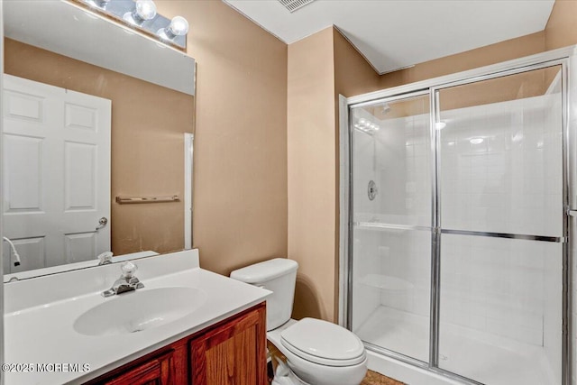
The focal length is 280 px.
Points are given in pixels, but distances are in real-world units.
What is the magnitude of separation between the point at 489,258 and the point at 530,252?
27 cm

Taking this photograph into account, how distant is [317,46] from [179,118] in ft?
3.91

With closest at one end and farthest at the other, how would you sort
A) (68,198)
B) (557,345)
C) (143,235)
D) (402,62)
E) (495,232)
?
(68,198) < (143,235) < (557,345) < (495,232) < (402,62)

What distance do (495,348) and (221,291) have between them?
214 cm

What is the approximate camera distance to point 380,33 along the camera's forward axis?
209 centimetres

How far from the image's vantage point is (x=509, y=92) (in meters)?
1.94

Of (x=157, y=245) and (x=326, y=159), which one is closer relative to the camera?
(x=157, y=245)

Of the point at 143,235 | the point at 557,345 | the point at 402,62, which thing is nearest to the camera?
the point at 143,235

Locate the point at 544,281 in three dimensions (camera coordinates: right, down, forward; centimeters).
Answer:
(181, 63, 198)

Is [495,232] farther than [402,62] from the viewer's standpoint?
No

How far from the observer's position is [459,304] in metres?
2.33

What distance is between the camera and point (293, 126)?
218 centimetres

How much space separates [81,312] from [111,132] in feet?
2.43

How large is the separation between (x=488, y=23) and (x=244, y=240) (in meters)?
2.28

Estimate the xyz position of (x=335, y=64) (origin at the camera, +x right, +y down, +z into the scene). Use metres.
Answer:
(0.34, -0.92, 2.00)

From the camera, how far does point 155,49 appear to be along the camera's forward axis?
1.40 m

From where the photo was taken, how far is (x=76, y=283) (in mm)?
1139

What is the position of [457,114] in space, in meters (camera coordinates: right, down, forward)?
(1.34, -0.62, 2.20)

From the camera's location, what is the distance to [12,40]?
100 centimetres

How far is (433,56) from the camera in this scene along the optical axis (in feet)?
7.97

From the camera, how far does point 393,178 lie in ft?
7.64

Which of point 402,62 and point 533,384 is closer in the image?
point 533,384

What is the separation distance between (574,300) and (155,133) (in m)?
2.25
